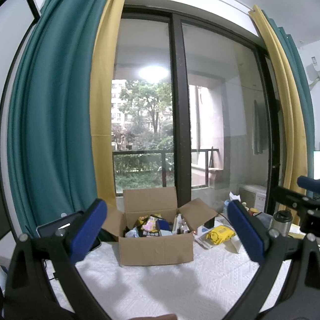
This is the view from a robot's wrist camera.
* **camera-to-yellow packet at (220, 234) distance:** 0.54m.
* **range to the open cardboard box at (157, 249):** 0.45m.
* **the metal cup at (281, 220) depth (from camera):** 0.38m.
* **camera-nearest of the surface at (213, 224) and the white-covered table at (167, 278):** The white-covered table at (167, 278).
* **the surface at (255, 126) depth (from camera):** 0.95m.
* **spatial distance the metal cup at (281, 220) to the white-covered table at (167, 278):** 0.46m.
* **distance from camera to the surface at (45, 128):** 0.45m.
